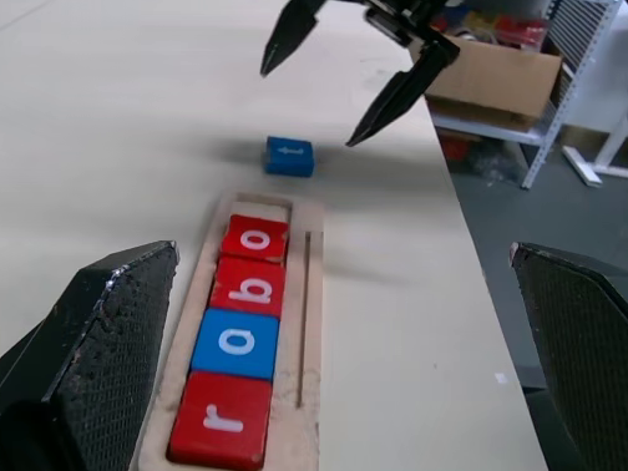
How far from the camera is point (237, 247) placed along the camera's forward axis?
0.826 feet

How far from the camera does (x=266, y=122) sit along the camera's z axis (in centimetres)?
38.3

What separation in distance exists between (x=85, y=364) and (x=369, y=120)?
0.793 feet

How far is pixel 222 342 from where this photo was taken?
0.674ft

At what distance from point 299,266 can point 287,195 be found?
0.208ft

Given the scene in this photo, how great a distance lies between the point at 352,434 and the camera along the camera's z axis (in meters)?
0.196

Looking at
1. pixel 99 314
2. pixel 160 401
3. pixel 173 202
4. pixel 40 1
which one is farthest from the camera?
pixel 40 1

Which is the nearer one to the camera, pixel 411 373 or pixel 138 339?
pixel 138 339

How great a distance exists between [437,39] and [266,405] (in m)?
0.212

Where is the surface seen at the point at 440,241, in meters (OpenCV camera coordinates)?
(0.078, 0.003, 0.305)

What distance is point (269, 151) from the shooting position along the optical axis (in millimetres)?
334

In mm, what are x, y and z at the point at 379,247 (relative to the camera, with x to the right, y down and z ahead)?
(38, 7, 289)

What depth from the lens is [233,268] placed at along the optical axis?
240 millimetres

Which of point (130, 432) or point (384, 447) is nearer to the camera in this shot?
point (130, 432)

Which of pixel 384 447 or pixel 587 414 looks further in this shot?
pixel 384 447

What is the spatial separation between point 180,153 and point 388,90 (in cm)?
14.5

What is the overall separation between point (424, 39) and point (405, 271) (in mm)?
130

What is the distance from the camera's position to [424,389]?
0.219 metres

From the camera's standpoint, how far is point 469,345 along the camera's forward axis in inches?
9.62

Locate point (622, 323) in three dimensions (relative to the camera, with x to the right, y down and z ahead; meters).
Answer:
(0.044, 0.012, 0.070)

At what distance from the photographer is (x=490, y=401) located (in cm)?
22.2

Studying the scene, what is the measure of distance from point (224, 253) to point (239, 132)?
148 millimetres

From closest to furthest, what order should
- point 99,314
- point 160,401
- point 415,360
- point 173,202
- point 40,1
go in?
1. point 99,314
2. point 160,401
3. point 415,360
4. point 173,202
5. point 40,1
